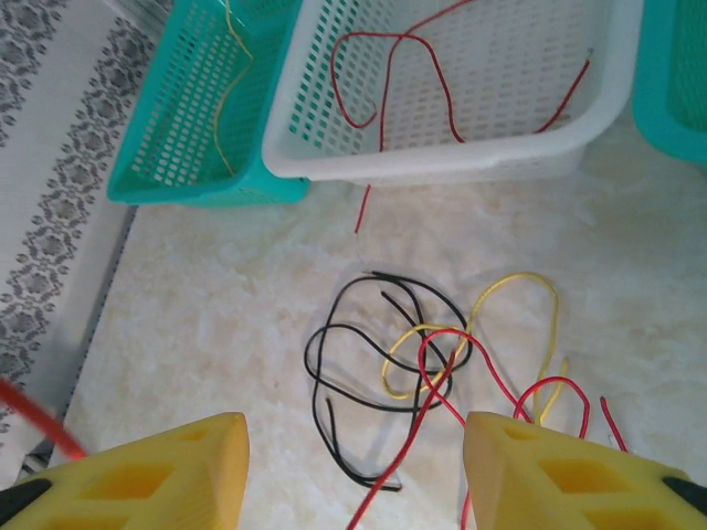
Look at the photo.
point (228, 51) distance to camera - 61.3 cm
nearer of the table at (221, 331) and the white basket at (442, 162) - The white basket
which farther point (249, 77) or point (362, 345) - Point (249, 77)
